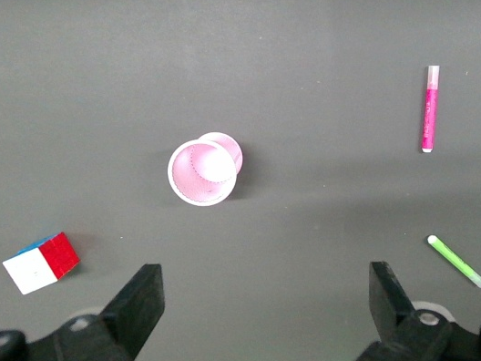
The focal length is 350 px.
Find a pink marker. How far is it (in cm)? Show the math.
Pixel: (429, 120)
Edges: (427, 152), (434, 66)
Apparent size = sqrt((434 - 427)^2 + (152 - 66)^2) = 86 px
Real size: about 13.2 cm
Distance from the camera = focal length * real size / apparent size = 350 * 13.2 / 86 = 53.7 cm
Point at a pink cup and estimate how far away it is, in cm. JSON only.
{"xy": [205, 166], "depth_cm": 55.2}
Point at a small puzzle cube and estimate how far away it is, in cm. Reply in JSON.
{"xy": [46, 260], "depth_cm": 53.0}
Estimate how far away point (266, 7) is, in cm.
51.5
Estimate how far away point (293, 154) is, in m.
0.56
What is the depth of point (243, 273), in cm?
59.6
